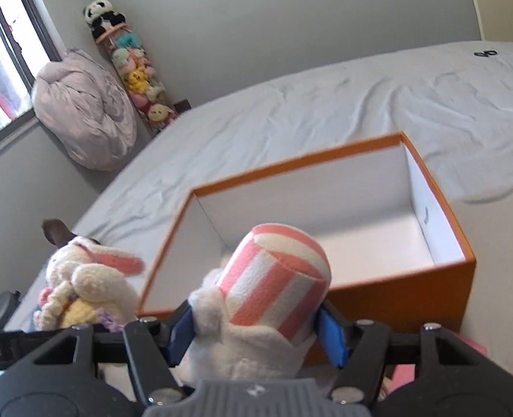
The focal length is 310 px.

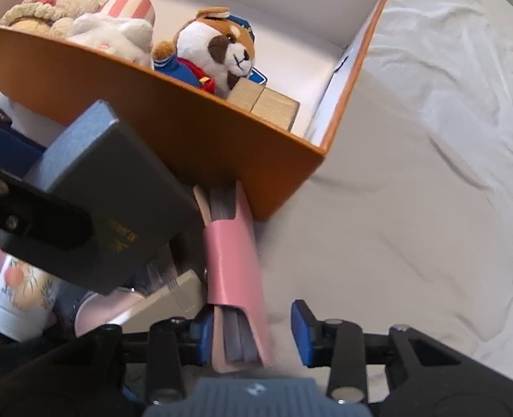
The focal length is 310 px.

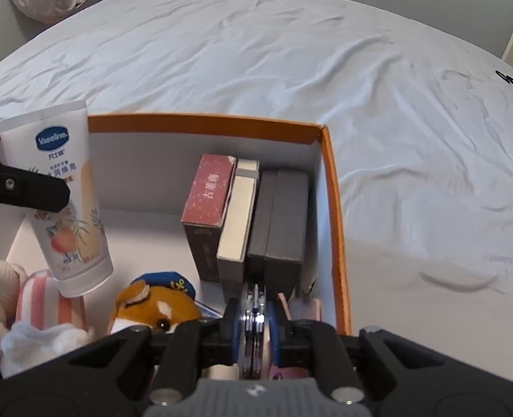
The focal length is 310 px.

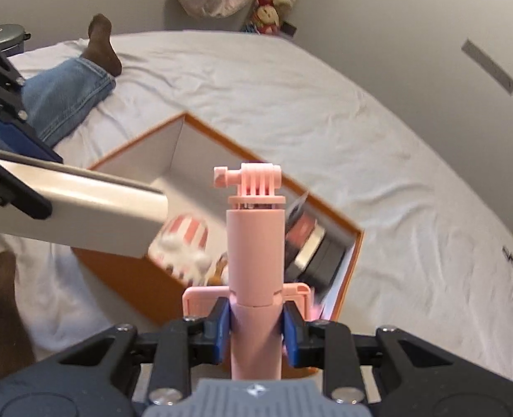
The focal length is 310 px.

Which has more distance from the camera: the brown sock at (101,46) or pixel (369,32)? Pixel (369,32).
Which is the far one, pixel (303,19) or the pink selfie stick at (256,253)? Pixel (303,19).
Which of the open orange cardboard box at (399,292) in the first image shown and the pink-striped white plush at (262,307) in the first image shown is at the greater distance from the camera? The open orange cardboard box.
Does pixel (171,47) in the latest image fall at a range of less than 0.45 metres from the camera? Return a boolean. False
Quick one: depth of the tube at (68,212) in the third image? 0.15 metres.
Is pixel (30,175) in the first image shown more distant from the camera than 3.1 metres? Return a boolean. False
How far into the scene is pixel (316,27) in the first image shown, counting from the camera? 1.63 metres.
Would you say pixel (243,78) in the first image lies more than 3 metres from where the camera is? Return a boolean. False
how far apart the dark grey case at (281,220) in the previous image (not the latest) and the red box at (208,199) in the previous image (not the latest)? 0.05 metres.
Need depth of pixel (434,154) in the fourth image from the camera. 1.17 metres.
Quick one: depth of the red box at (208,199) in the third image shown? 0.19 metres.
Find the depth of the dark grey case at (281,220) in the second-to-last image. 0.20 metres.
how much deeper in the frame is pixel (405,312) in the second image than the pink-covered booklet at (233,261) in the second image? 0.10 metres.
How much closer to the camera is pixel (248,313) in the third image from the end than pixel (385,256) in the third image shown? 0.15 metres.
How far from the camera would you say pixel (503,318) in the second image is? 0.25 metres.
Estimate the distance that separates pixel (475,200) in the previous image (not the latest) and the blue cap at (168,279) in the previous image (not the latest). 0.38 metres.
